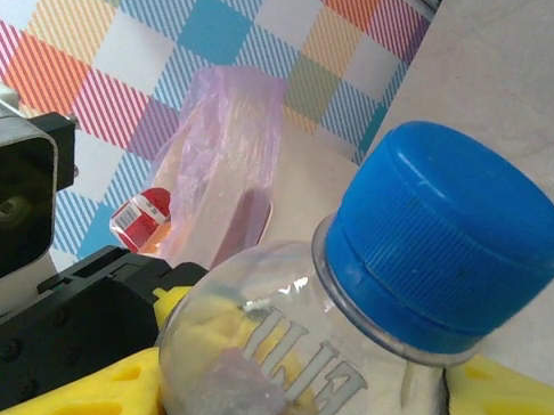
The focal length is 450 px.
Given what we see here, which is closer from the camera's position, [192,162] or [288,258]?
[288,258]

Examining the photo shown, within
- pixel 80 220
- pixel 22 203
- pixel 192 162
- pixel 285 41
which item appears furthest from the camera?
pixel 285 41

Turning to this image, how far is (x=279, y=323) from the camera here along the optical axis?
6.6cm

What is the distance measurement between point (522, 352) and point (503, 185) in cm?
38.9

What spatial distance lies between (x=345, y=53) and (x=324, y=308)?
0.749m

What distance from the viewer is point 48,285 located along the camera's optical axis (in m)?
0.156

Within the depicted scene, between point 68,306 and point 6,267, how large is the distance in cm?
2.6

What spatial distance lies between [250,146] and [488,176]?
27.4 centimetres

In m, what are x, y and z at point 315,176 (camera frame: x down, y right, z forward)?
(-0.026, 0.032, 0.369)

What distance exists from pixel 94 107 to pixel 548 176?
57.8cm

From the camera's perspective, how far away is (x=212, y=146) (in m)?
0.330

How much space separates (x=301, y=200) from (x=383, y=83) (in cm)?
51.1

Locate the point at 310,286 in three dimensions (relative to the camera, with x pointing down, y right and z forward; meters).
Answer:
(0.012, 0.005, 0.067)

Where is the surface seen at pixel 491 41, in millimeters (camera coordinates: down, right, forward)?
(-219, 284, 576)

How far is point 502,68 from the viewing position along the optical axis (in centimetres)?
54.1

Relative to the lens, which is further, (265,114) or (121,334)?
(265,114)

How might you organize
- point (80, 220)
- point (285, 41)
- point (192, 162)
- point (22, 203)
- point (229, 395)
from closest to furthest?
1. point (229, 395)
2. point (22, 203)
3. point (192, 162)
4. point (80, 220)
5. point (285, 41)

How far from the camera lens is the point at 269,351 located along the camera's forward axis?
0.065 metres

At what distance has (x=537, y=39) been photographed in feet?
1.666

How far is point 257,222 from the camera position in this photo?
33.5 cm

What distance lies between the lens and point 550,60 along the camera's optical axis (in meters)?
0.481

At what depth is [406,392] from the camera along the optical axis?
0.062 metres

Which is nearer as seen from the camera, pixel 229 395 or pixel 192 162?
pixel 229 395
